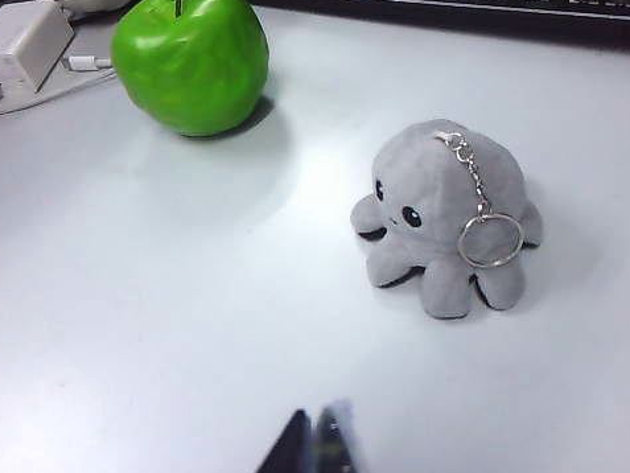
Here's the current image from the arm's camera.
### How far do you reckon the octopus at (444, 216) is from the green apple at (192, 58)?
Around 156 millimeters.

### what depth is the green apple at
Looks like 299 millimeters.

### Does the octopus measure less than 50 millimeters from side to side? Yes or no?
no

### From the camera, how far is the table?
I'd estimate 272 millimeters.

